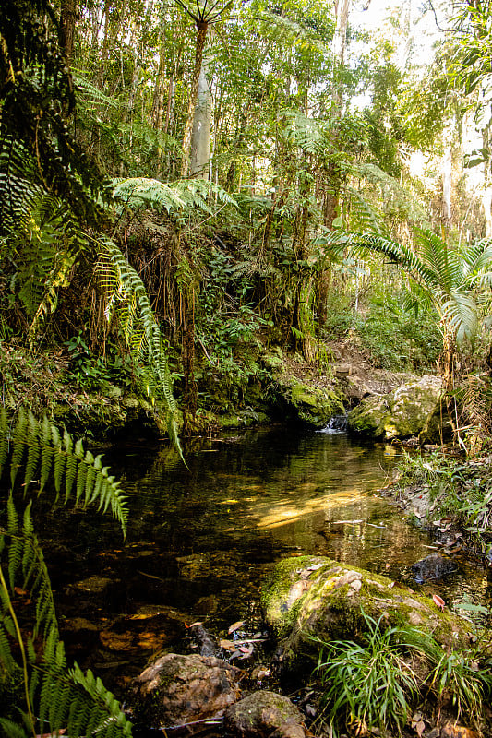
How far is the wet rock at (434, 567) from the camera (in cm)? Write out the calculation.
Edge pixels: (415, 580), (453, 562)
Real size ≈ 27.2 cm
Size in the image = sqrt((453 - 415)^2 + (580 - 562)^2) = 42 px
Focal length ≈ 430 px
Distance = focal length * real size / size in the image = 430 * 27.2 / 42 = 278.5 cm
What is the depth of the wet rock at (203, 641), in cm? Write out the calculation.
Edge pixels: (198, 623), (211, 656)
Real size ≈ 17.0 cm
Size in the image = sqrt((211 - 198)^2 + (656 - 623)^2) = 35 px
Distance = focal length * real size / size in the image = 430 * 17.0 / 35 = 208.9 cm
